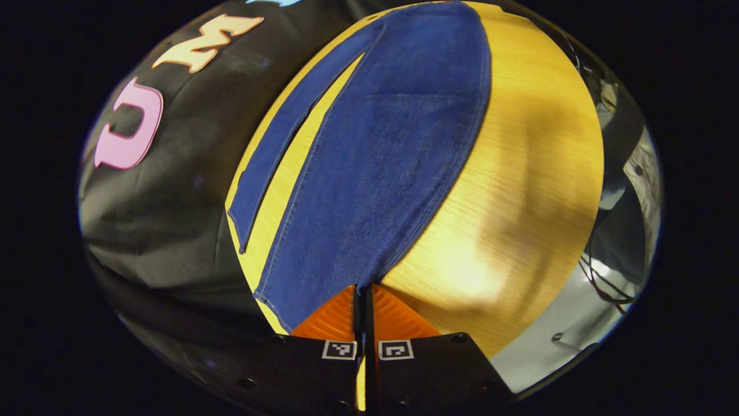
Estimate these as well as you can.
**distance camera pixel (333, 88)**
It's 28.9 cm away.

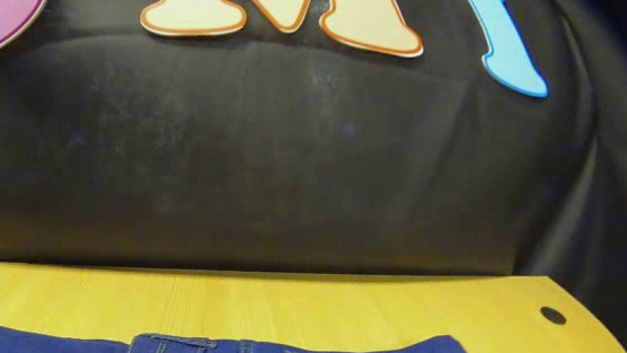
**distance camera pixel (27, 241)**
It's 36.5 cm away.

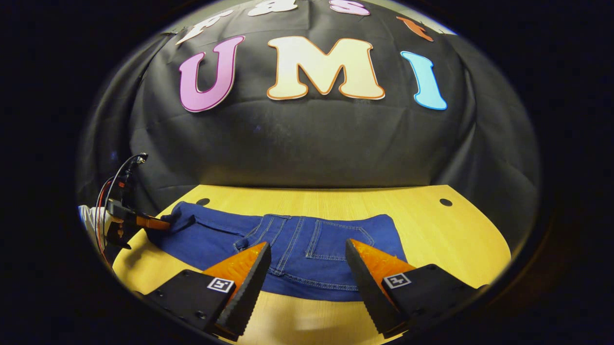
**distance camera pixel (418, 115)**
It's 39.4 cm away.

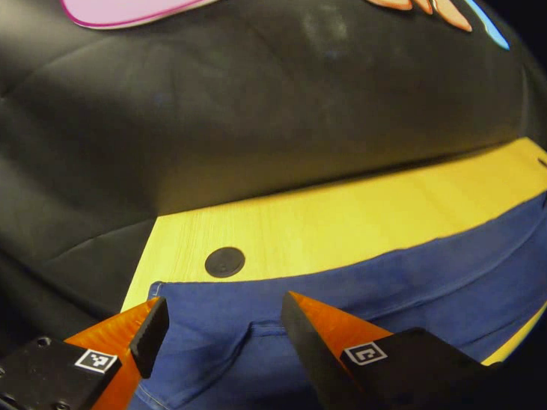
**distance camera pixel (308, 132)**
It's 30.5 cm away.

